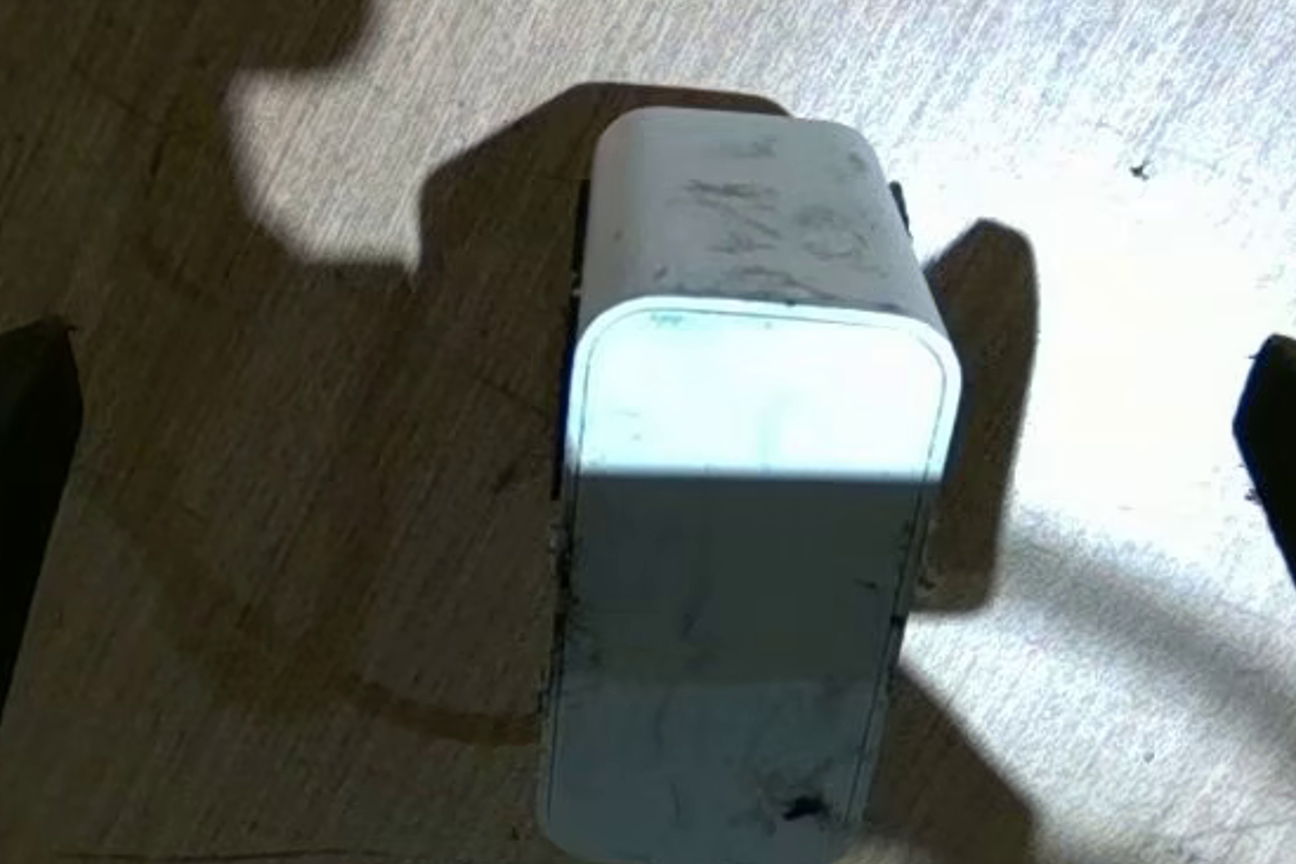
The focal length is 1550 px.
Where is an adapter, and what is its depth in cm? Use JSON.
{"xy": [768, 369], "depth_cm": 10.4}
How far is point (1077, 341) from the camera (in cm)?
16.8
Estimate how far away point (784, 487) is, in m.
0.108
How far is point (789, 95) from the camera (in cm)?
16.3
